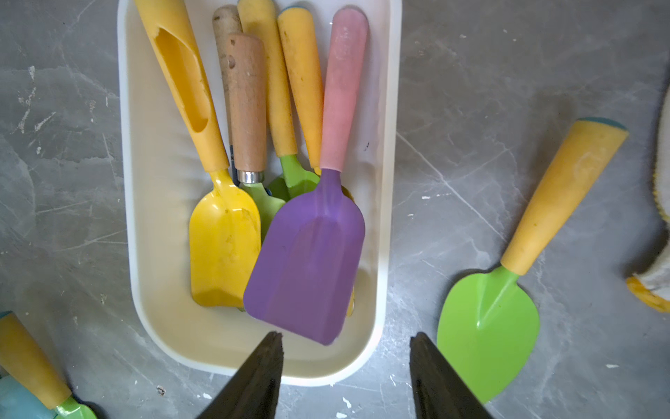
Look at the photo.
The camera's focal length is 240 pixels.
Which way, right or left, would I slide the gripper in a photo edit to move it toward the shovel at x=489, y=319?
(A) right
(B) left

(A) right

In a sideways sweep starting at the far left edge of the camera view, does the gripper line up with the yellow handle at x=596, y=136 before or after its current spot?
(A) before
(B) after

(B) after

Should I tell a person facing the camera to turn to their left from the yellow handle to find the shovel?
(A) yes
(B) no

(B) no

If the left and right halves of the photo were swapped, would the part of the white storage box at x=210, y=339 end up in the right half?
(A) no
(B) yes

(B) yes

